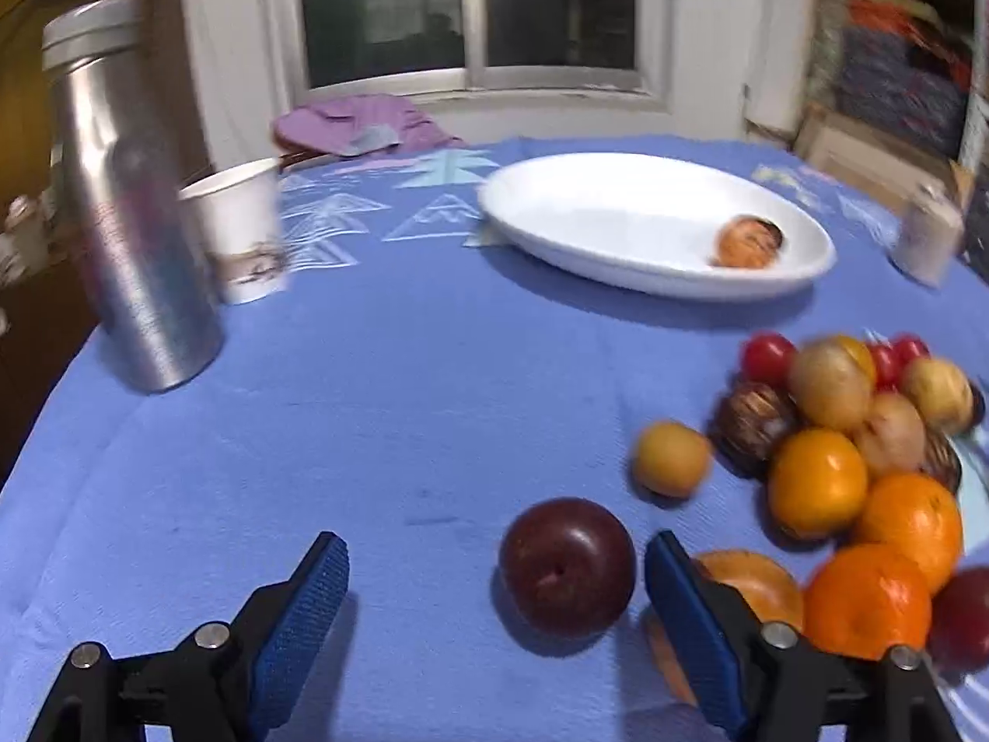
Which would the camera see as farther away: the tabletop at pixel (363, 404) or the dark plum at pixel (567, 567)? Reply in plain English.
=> Of the pair the tabletop at pixel (363, 404) and the dark plum at pixel (567, 567), the one farther out is the tabletop.
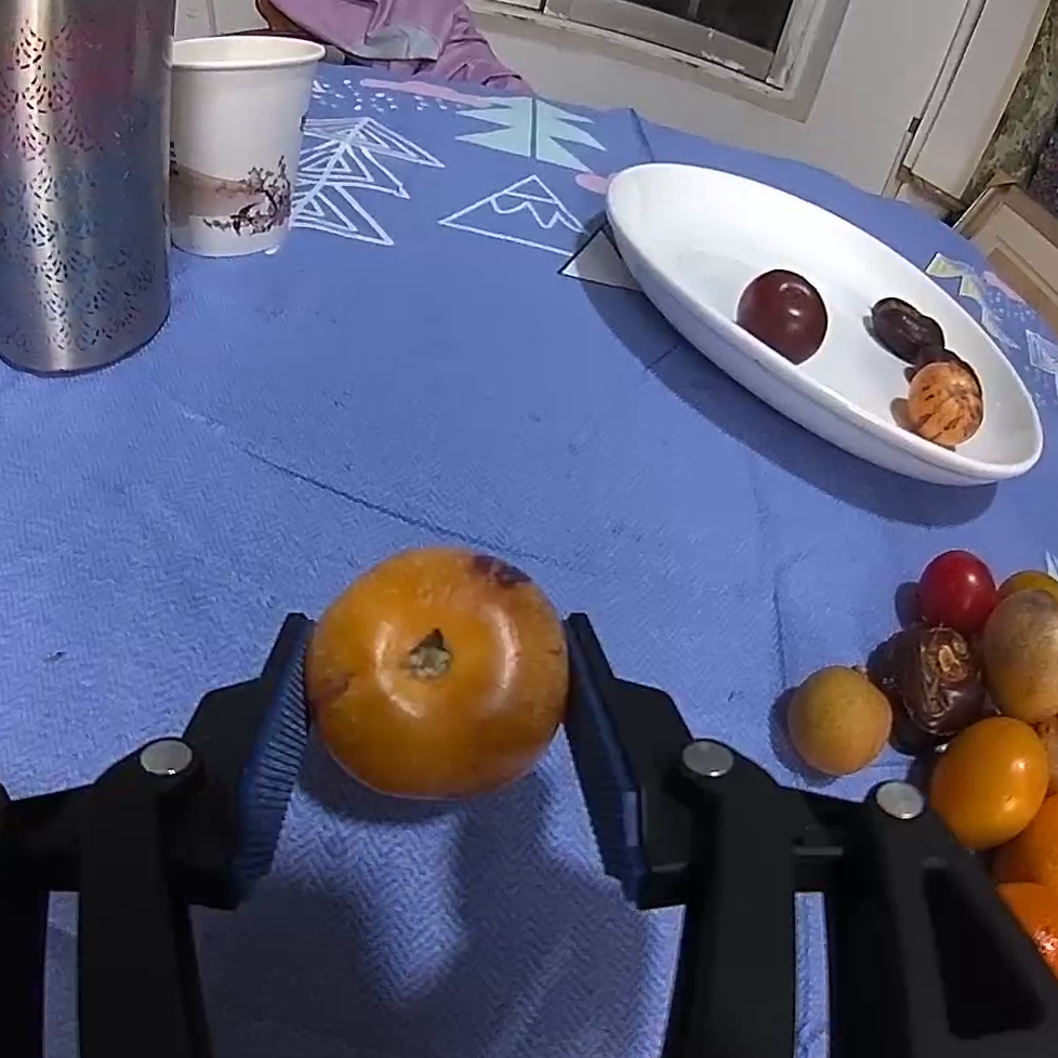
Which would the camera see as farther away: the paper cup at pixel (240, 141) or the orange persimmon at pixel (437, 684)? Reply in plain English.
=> Of the pair the paper cup at pixel (240, 141) and the orange persimmon at pixel (437, 684), the one farther out is the paper cup.
